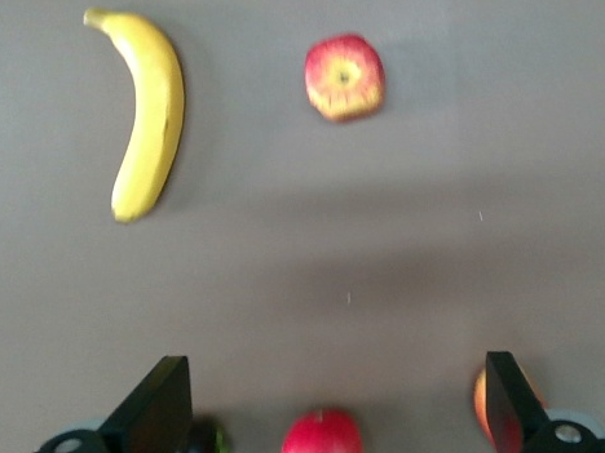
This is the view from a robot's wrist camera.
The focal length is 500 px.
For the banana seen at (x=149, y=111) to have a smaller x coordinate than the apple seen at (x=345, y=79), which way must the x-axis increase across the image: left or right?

Right.

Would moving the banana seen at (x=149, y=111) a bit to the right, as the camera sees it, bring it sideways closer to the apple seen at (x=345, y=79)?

Yes.

